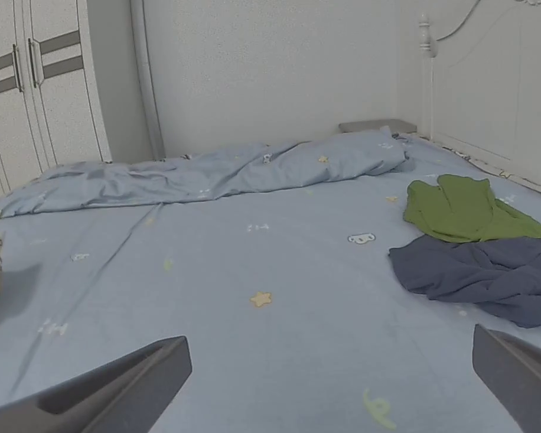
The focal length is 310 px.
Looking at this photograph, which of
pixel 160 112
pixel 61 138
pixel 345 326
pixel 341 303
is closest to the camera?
pixel 345 326

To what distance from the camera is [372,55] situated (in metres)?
1.672

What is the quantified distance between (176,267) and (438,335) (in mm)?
454

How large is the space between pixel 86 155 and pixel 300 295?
1.443m

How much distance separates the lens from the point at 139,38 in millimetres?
1632

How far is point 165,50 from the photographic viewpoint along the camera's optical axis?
66.23 inches

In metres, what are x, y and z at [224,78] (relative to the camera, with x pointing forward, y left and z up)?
(1.756, 0.300, 0.823)

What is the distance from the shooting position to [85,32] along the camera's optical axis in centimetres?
118.7

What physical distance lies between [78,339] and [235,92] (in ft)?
5.462

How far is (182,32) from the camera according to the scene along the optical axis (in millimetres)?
1637

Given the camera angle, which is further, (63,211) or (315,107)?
(315,107)

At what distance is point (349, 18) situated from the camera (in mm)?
1581

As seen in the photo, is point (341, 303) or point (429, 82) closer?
point (341, 303)

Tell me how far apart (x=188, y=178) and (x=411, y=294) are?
73.1cm

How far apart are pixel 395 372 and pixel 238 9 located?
1914 mm

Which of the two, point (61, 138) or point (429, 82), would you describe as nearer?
point (429, 82)

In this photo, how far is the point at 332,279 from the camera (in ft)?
1.575

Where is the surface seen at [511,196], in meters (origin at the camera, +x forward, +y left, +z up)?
(0.619, -0.600, 0.040)

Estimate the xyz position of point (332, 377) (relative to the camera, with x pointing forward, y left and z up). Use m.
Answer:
(0.317, -0.064, -0.179)

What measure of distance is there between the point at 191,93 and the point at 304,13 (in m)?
0.843

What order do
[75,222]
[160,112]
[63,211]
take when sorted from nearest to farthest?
1. [75,222]
2. [63,211]
3. [160,112]

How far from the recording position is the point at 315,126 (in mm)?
1863

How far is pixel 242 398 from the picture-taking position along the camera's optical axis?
31.1cm
